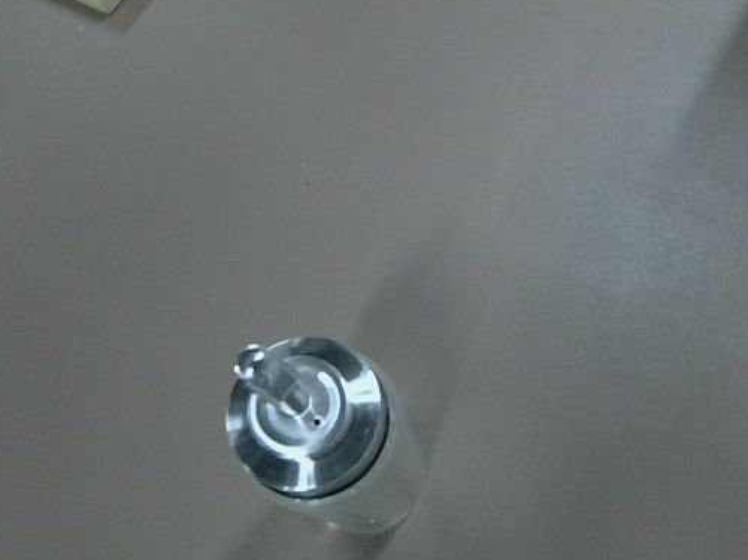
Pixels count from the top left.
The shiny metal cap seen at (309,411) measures 5.2 cm across.
